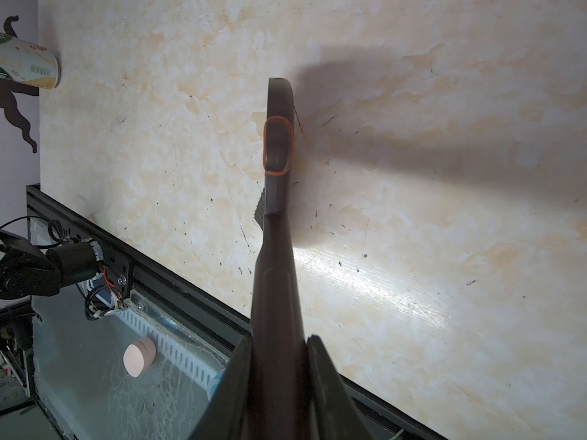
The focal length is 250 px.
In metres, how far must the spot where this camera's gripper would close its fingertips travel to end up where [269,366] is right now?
0.019

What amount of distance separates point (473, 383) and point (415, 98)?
22.1 cm

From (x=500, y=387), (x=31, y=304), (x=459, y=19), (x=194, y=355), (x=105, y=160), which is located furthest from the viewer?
(x=31, y=304)

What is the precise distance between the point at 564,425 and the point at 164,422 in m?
0.484

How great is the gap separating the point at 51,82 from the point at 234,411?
0.615m

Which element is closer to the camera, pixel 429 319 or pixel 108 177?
pixel 429 319

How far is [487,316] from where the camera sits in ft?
0.668

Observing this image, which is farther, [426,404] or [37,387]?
[37,387]

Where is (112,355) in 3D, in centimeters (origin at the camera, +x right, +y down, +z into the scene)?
(-33.8, 23.6, 45.0)

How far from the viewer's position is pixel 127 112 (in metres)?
0.353

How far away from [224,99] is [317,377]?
0.282 metres

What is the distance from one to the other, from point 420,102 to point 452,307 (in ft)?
0.517

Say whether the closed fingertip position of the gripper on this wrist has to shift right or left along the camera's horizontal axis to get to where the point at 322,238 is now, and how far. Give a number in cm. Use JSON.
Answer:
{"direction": "right", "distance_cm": 3.5}

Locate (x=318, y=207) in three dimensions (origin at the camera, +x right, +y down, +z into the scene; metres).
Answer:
(0.024, -0.012, 0.248)

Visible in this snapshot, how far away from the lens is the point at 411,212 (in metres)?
0.215

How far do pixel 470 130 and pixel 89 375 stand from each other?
2.411 ft

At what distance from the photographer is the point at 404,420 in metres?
0.242

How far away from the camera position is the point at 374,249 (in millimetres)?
232

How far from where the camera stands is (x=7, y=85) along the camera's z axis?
46.7 centimetres

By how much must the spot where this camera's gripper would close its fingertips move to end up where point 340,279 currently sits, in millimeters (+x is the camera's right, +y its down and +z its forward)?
(52, 8, 153)

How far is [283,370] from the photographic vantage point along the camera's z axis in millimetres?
77

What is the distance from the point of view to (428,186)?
0.679ft

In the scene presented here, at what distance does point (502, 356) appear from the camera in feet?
0.667

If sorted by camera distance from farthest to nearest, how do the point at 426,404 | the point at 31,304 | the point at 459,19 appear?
the point at 31,304 → the point at 426,404 → the point at 459,19

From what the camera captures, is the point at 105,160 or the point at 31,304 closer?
the point at 105,160

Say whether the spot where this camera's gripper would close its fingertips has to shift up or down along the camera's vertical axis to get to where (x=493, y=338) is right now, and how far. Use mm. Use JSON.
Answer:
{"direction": "down", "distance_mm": 39}

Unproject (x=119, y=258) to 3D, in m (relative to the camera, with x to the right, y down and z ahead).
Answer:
(-0.285, 0.059, 0.390)
